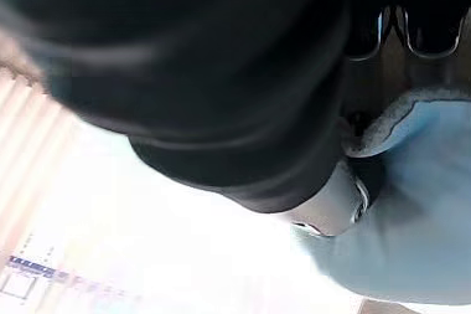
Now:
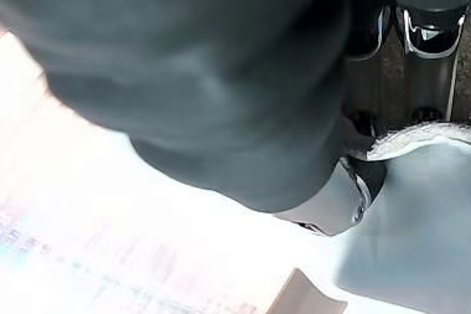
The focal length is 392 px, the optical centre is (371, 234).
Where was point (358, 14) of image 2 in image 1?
on the gripper
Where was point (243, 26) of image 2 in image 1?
on the gripper
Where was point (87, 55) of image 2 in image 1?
on the gripper
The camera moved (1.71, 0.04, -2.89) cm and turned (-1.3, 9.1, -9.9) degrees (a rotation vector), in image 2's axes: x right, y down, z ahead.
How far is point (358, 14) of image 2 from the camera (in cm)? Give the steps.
Match in image 1: it moves with the camera, so can't triangulate
Depth ≈ 9.2 cm
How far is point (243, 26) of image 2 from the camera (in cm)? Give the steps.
Match in image 1: it moves with the camera, so can't triangulate
Depth ≈ 4.7 cm
